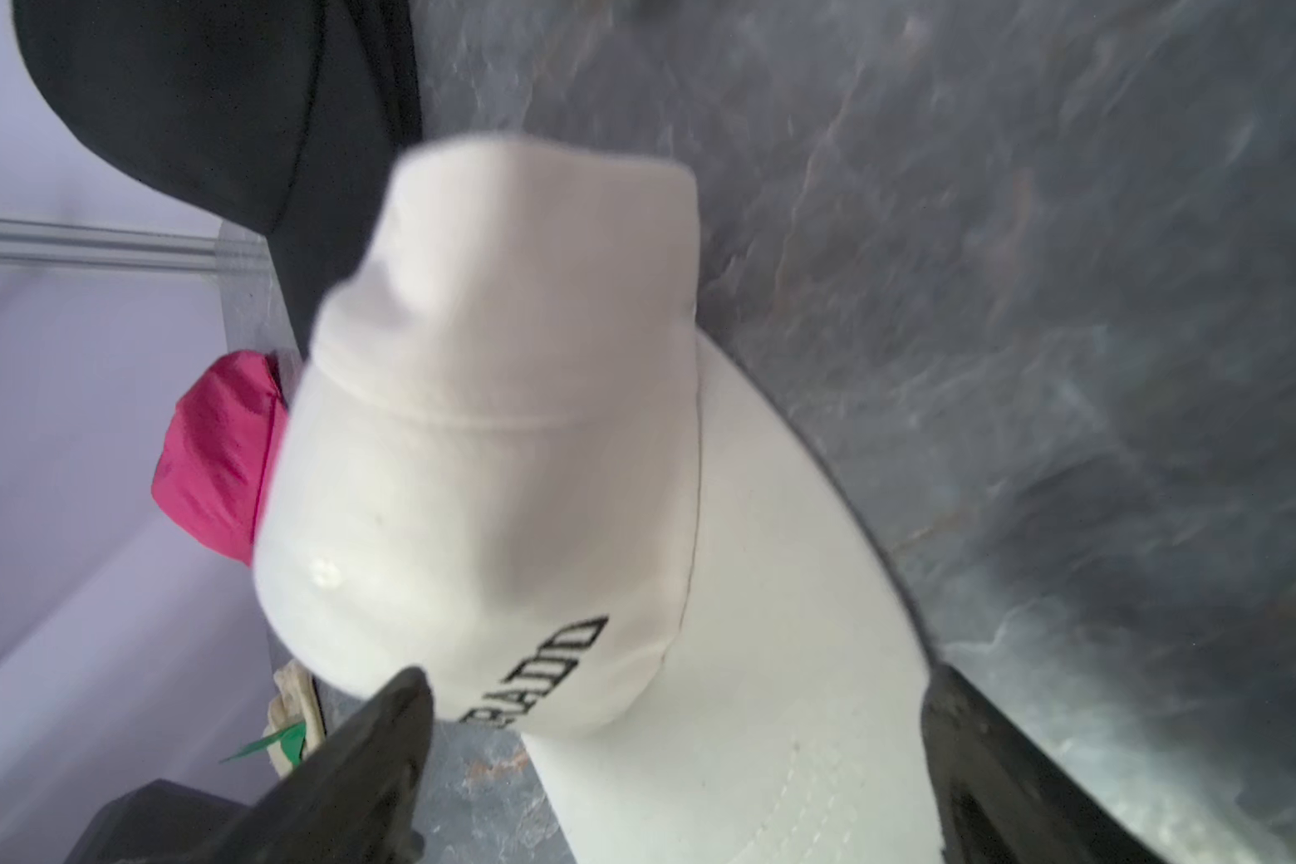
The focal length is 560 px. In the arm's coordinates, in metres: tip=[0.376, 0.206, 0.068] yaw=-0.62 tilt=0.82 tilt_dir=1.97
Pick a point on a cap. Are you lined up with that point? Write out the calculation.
Cap: at (697, 702)
Going straight down, the gripper lands at: (825, 601)
Offset right in the picture ~ -0.035 m
Offset up in the picture ~ -0.037 m
Picture right, in the arm's axes = (cos(yaw), sin(yaw)) = (cos(-0.62), sin(-0.62)) = (0.814, -0.581)
Picture up, in the arm's axes = (-sin(yaw), cos(yaw)) = (0.581, 0.814)
Move = offset right * picture right + offset up * picture up = -0.035 * (0.814, -0.581) + (-0.037) * (0.581, 0.814) = (-0.050, -0.010) m
New position = tip + move = (0.376, 0.206) + (-0.050, -0.010) = (0.326, 0.196) m
Distance to move = sqrt((-0.050)**2 + (-0.010)**2) = 0.051 m
Lined up (within 0.02 m)? 0.051 >= 0.02, so no
